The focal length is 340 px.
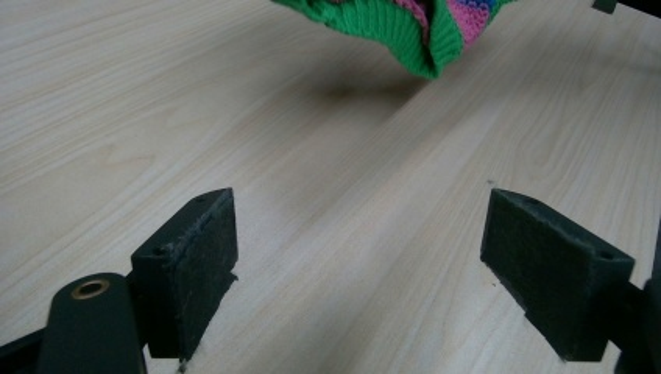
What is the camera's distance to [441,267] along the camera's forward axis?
161mm

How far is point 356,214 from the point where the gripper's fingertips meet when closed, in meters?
0.059

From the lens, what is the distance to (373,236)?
0.166 meters

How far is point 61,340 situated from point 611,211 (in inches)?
9.75

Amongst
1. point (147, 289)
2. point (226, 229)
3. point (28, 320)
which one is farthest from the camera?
point (28, 320)

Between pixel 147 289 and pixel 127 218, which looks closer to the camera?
pixel 147 289

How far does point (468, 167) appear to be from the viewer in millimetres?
200

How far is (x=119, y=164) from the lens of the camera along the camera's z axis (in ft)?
0.568

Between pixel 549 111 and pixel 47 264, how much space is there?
0.999 ft

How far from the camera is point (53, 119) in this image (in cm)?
18.4

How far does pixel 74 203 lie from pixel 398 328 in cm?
15.9

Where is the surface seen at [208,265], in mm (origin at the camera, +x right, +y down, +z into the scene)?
(-29, 19, 80)

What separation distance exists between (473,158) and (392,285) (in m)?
0.100

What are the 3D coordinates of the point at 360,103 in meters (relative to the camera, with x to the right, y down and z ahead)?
(0.020, -0.055, 0.221)

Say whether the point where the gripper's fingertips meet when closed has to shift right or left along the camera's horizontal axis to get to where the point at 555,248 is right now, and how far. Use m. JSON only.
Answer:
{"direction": "right", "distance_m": 0.037}

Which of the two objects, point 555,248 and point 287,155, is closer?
point 555,248

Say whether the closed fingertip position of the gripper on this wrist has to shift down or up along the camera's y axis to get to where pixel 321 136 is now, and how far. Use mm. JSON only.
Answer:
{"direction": "up", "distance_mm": 38}

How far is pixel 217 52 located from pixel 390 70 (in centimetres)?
12.3

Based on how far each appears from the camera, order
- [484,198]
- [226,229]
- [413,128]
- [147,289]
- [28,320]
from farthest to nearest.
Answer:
[413,128] → [484,198] → [28,320] → [226,229] → [147,289]

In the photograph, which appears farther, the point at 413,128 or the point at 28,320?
the point at 413,128

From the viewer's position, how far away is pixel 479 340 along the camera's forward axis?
0.143m

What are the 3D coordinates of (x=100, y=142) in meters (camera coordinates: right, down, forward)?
(-0.123, -0.024, 0.180)

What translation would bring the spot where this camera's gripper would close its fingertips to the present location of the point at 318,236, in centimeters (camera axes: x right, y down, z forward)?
(-1.5, 1.6, 4.9)

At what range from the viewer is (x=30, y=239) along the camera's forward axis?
5.75 inches

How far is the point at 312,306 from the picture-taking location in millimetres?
144

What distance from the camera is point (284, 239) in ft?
0.526
